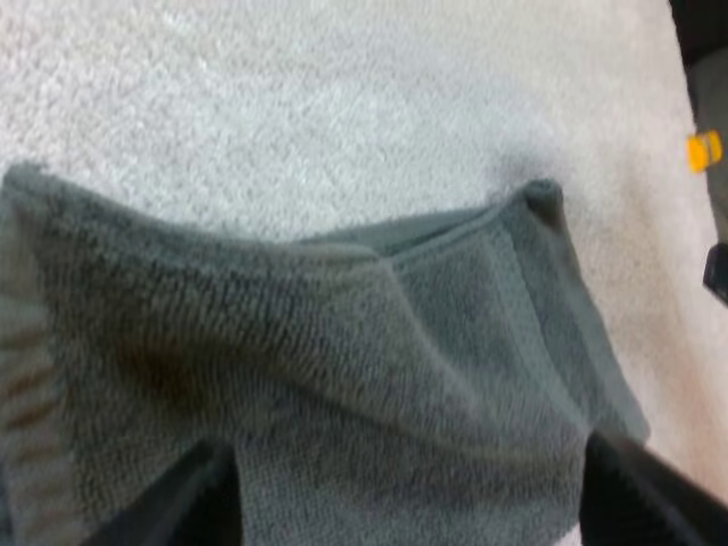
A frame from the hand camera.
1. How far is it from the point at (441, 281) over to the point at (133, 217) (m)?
0.120m
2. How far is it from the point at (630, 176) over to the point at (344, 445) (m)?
0.286m
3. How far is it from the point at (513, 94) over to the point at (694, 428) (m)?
0.246m
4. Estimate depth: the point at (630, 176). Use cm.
41.3cm
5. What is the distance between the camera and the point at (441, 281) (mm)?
252mm
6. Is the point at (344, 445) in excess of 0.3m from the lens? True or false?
false
